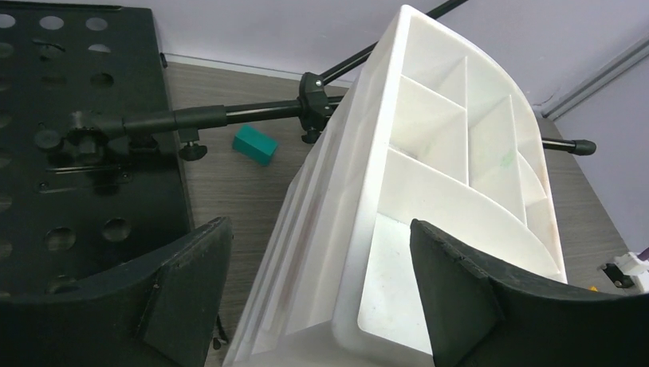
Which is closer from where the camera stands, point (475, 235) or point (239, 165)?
point (475, 235)

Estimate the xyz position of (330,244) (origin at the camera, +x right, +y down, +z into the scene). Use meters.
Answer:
(0.003, 0.027, 0.152)

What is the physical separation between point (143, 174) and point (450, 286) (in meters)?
0.33

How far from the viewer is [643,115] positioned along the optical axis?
676 millimetres

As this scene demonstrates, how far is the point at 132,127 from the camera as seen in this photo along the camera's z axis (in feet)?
1.02

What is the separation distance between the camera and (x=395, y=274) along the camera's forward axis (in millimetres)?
207

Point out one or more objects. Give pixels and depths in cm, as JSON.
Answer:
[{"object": "organizer", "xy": [434, 192], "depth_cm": 19.2}, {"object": "black folding stand", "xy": [187, 119], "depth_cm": 32.6}, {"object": "black perforated plate", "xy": [60, 152], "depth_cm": 32.2}, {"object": "green block", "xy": [254, 144], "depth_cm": 42.6}]

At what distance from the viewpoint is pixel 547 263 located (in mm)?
218

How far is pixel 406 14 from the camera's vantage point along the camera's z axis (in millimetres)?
231

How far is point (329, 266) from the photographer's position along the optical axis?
140 millimetres

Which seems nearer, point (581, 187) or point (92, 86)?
point (92, 86)

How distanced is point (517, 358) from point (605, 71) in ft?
2.95

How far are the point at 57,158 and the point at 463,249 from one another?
0.37 meters

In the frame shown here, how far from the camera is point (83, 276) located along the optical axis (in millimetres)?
289

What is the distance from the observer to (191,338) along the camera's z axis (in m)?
0.10

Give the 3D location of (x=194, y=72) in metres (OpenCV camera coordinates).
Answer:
(-0.179, -0.154, 0.474)

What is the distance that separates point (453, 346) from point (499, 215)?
120mm

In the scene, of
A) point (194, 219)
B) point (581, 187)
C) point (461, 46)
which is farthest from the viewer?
point (581, 187)
